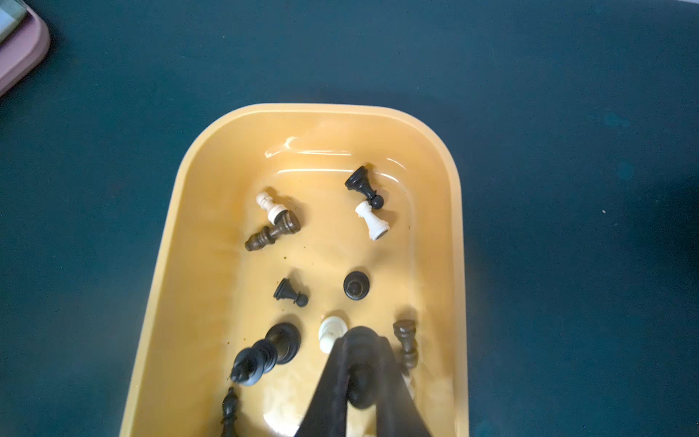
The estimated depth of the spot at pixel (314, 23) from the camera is 10.3 in.
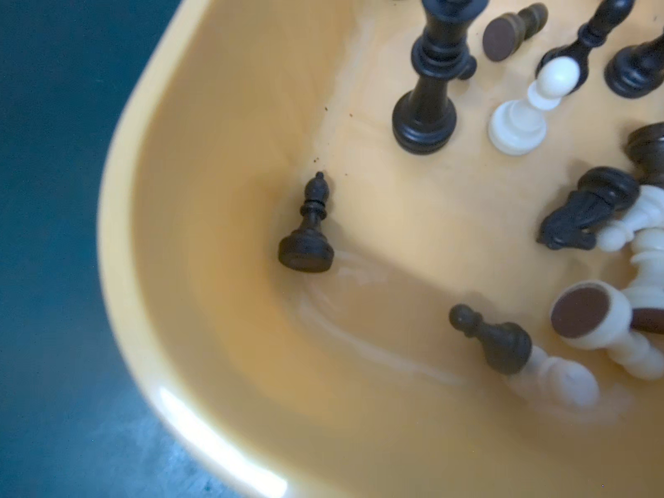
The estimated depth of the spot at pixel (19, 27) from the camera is 6.3 in.
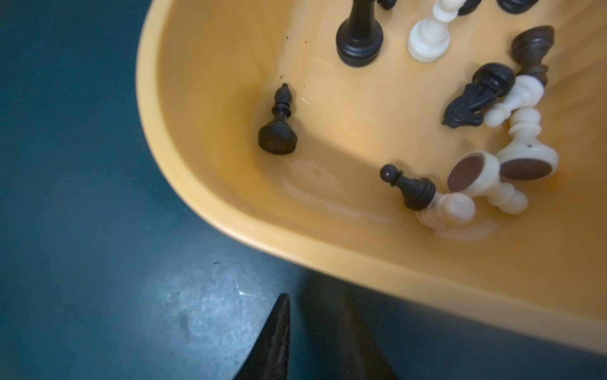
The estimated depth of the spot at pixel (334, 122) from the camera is 4.7 in.
